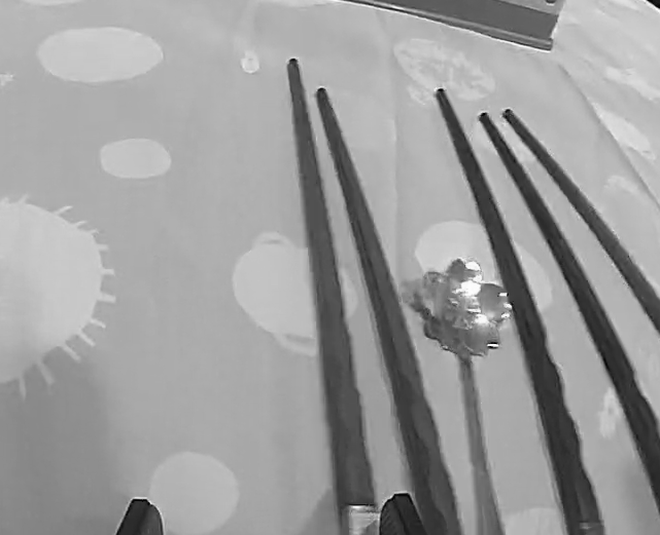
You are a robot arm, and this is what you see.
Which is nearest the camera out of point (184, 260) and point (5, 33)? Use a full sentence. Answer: Of point (184, 260) and point (5, 33), the lower depth value goes to point (184, 260).
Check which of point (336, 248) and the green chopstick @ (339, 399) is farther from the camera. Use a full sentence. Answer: In this photo, of point (336, 248) and the green chopstick @ (339, 399), the more distant one is point (336, 248).
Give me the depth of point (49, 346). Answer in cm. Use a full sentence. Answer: The camera sees point (49, 346) at a depth of 14 cm.
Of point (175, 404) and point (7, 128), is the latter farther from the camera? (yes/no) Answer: yes
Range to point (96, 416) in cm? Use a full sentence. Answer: In camera coordinates, point (96, 416) has a depth of 13 cm.
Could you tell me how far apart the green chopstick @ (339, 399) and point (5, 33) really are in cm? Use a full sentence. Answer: The 3D distance between the green chopstick @ (339, 399) and point (5, 33) comes to 23 cm.
